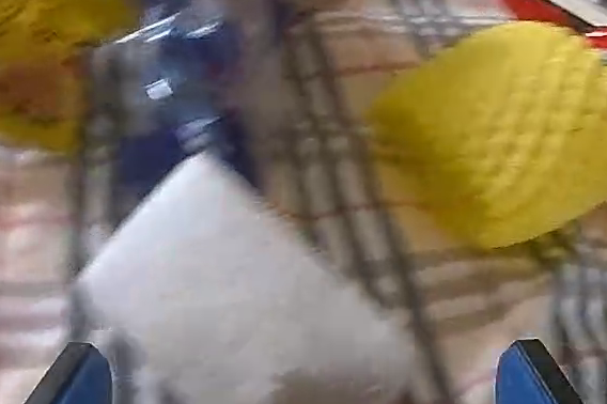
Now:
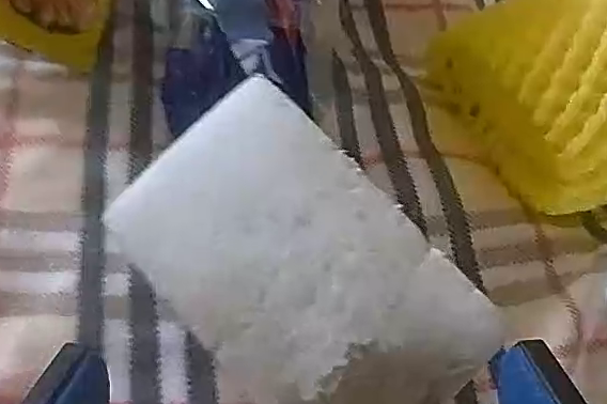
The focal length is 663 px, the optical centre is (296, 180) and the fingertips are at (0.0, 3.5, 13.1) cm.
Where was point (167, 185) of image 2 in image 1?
[128, 250]
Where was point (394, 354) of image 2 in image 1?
[310, 380]
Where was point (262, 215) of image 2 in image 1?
[204, 271]
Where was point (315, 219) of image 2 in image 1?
[247, 272]
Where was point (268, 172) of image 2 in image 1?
[208, 235]
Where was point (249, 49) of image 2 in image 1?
[197, 130]
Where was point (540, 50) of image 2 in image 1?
[461, 101]
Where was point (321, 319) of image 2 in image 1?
[248, 355]
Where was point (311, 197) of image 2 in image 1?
[243, 253]
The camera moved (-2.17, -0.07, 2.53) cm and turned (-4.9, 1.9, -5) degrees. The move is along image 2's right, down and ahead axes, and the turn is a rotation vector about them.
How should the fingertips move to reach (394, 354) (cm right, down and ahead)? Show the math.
In image 1: (310, 380)
Lens distortion: small
Without the rotation = (310, 380) rotated by (4.9, -1.9, 5) degrees = (273, 319)
Disparity in x = 273 - 394 = -121 px
Pixels from centre = 273 - 296 = -23 px
Depth = (focal length × move right - pixels from centre × move ahead) / disparity = (663 × (-2.17) - (-23) × 2.53) / (-121) = (-1438.71 - (-58.19)) / (-121) = -1380.52 / (-121) = 11.4 cm
Right of the camera = (x - centre x) × depth / focal length = (394 - 296) × 11.4 / 663 = 1.7 cm
Down from the camera = (y - centre y) × depth / focal length = (354 - 180) × 11.4 / 663 = 3.0 cm
Offset = (right, down, depth) - fingertips = (1.7, 3.0, 11.4) - (0.0, 3.5, 13.1) = (1.7, -0.5, -1.7) cm
If I closed now, would that point be between the fingertips? yes
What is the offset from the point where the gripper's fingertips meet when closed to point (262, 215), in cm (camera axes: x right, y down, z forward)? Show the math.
In image 1: (204, 271)
Lens distortion: small
Without the rotation = (204, 271) rotated by (4.9, -1.9, 5) degrees = (177, 205)
Disparity in x = 177 - 262 = -85 px
Pixels from centre = 177 - 296 = -119 px
Depth = (focal length × move right - pixels from centre × move ahead) / disparity = (663 × (-2.17) - (-119) × 2.53) / (-85) = (-1438.71 - (-301.07)) / (-85) = -1137.64 / (-85) = 13.4 cm
Right of the camera = (x - centre x) × depth / focal length = (262 - 296) × 13.4 / 663 = -0.7 cm
Down from the camera = (y - centre y) × depth / focal length = (215 - 180) × 13.4 / 663 = 0.7 cm
Offset = (right, down, depth) - fingertips = (-0.7, 0.7, 13.4) - (0.0, 3.5, 13.1) = (-0.7, -2.8, 0.3) cm
If I closed now, would that point be between the fingertips? no
